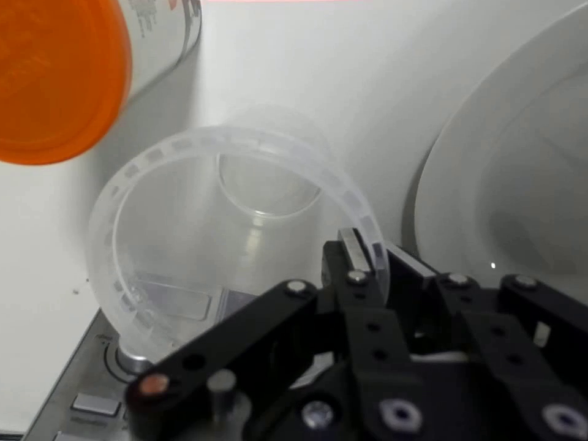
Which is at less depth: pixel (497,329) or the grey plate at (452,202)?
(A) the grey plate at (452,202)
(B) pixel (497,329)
(B) pixel (497,329)

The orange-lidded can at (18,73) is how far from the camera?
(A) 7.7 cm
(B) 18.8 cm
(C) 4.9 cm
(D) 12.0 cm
(D) 12.0 cm

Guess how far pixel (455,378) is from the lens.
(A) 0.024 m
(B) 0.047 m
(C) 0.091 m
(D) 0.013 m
(C) 0.091 m

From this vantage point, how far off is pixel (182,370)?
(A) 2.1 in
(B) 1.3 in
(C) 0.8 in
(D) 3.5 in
(D) 3.5 in

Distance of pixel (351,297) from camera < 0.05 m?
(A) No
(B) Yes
(A) No

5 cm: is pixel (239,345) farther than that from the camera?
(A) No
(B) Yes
(B) Yes

